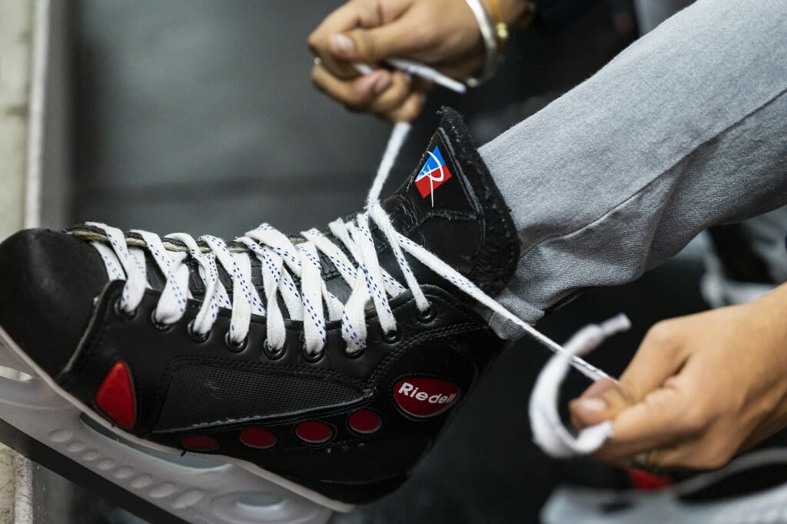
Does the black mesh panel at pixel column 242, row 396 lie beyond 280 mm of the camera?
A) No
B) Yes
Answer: B) Yes
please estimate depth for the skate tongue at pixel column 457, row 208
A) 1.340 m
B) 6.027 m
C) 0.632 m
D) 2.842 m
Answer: C) 0.632 m
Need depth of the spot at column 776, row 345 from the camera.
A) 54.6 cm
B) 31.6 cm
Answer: A) 54.6 cm
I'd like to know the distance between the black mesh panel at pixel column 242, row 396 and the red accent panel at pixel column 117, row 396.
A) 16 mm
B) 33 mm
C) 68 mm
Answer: C) 68 mm
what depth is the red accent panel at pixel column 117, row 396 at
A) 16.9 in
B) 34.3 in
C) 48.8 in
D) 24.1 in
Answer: D) 24.1 in
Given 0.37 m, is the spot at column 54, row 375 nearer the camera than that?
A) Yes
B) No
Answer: B) No
